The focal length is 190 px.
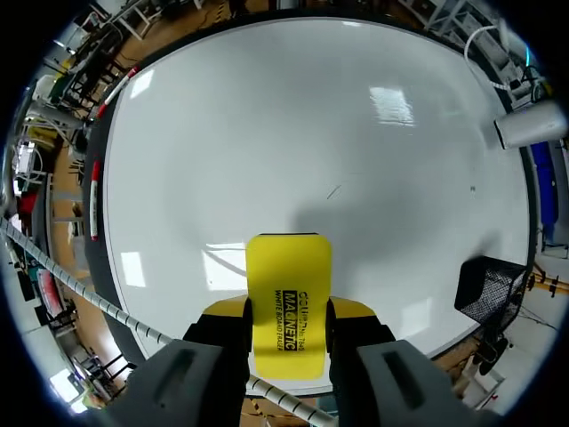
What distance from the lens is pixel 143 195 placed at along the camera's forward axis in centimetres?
18.9

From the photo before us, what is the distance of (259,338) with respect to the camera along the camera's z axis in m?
0.093

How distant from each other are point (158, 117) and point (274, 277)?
264 mm

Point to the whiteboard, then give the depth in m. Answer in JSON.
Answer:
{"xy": [293, 134], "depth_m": 0.179}

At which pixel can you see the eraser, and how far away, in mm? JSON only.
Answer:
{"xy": [286, 294], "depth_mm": 95}

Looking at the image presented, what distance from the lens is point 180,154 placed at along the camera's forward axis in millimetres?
186

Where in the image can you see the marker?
(92, 200)

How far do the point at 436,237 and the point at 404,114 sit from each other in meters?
0.154

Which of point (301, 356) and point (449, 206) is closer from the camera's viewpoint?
point (301, 356)

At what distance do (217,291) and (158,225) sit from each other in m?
0.107

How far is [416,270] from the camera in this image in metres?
0.172

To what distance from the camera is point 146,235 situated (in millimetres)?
189

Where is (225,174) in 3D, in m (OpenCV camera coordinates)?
(-0.066, -0.044, 0.183)

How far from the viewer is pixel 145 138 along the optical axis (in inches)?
7.48

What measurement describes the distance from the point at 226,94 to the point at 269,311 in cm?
23.0

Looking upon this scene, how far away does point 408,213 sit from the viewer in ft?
0.566

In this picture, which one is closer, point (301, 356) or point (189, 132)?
point (301, 356)

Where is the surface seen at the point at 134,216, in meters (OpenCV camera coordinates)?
(-0.209, -0.002, 0.190)

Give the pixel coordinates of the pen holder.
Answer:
(486, 285)

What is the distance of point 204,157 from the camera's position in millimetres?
184
